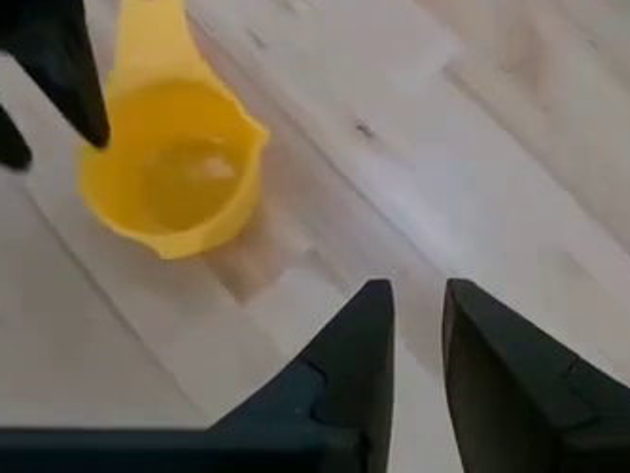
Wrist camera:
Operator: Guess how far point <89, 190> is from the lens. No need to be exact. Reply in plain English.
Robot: Approximately 0.26 m.
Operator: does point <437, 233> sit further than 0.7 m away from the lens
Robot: no
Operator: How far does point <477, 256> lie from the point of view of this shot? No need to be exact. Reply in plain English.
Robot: 0.29 m or so.
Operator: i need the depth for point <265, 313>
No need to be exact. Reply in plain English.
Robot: Its depth is about 0.29 m.
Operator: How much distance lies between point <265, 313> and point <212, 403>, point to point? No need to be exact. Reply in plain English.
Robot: About 0.05 m apart.
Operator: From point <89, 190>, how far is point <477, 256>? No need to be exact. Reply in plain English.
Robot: The distance is about 0.18 m.
